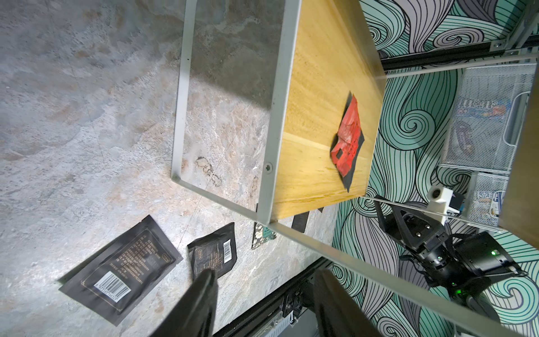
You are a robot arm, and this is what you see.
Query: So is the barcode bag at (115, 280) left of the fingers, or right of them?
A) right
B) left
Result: B)
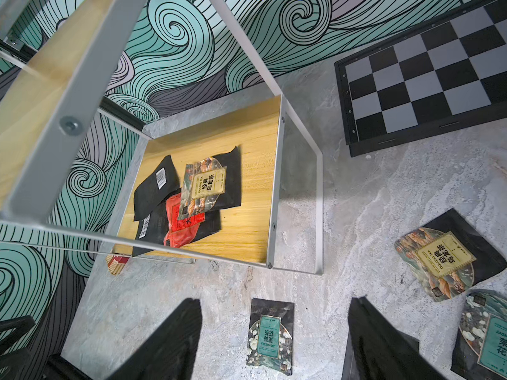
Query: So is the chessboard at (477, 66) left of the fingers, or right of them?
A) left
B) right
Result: B)
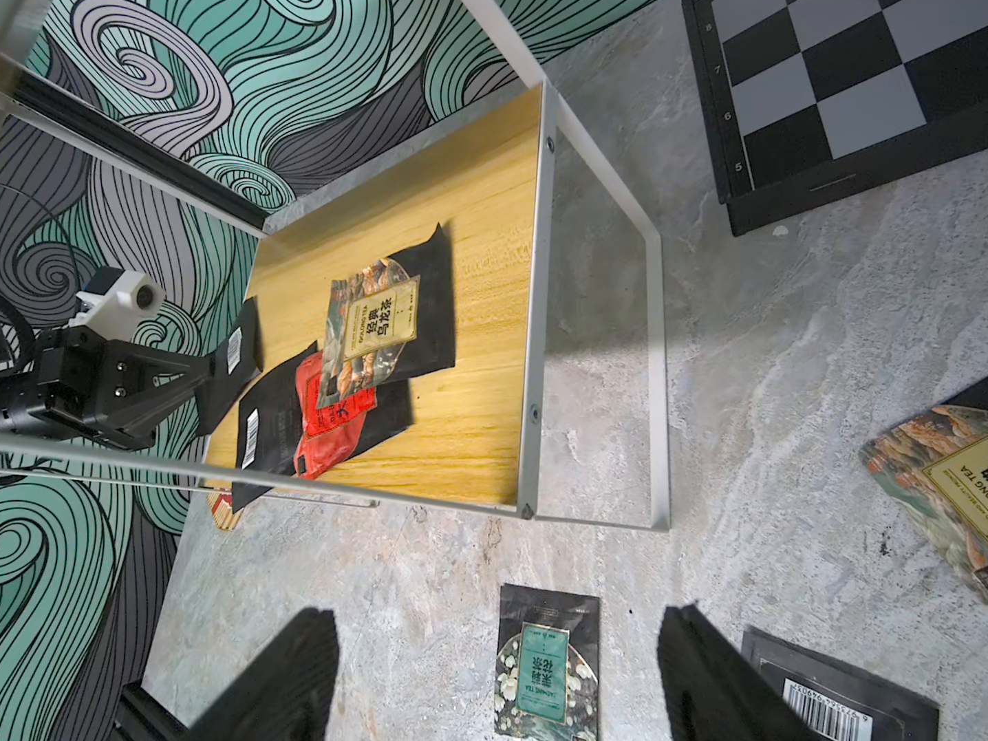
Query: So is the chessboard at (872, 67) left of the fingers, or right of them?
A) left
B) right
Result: B)
